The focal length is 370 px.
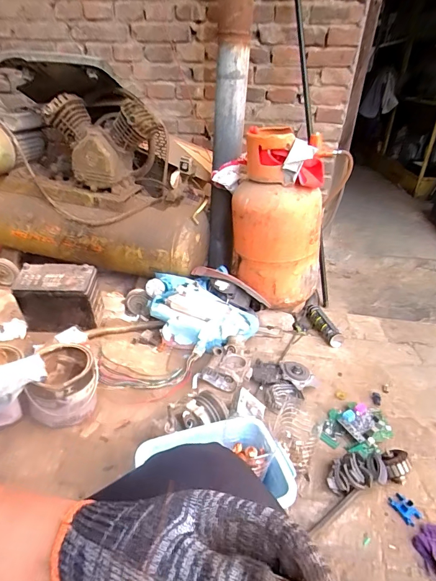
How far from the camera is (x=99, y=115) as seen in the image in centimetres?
125.2

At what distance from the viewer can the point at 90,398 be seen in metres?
0.927

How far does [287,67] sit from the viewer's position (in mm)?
1301

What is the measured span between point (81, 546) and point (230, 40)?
1.304 meters

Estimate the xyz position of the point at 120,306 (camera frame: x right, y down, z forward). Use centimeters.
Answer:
(-36.2, 5.9, 135.8)

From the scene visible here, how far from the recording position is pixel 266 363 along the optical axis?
112.9 cm

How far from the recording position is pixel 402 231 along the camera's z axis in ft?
5.823

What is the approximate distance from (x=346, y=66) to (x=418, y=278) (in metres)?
0.864

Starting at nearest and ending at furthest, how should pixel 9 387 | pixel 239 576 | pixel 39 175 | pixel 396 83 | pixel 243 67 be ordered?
pixel 239 576 → pixel 9 387 → pixel 243 67 → pixel 39 175 → pixel 396 83

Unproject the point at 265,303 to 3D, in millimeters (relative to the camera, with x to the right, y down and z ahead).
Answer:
(153, 41, 1182)

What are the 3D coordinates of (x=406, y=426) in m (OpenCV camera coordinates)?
(0.483, 0.349, 0.941)

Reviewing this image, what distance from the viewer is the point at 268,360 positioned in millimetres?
1150

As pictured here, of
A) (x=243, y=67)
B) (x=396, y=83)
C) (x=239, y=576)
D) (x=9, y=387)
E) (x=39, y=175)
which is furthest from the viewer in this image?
(x=396, y=83)

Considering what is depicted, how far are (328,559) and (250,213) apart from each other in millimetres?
901

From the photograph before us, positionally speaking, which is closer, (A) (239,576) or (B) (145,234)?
(A) (239,576)

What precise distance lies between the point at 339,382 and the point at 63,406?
75.1 cm

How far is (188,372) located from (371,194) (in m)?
1.704

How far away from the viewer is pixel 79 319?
1.173 metres

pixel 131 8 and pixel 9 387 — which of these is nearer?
pixel 9 387

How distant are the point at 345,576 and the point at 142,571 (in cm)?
67.3

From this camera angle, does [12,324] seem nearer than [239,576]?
No

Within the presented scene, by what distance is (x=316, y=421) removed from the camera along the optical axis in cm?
82.0

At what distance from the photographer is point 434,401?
3.336ft
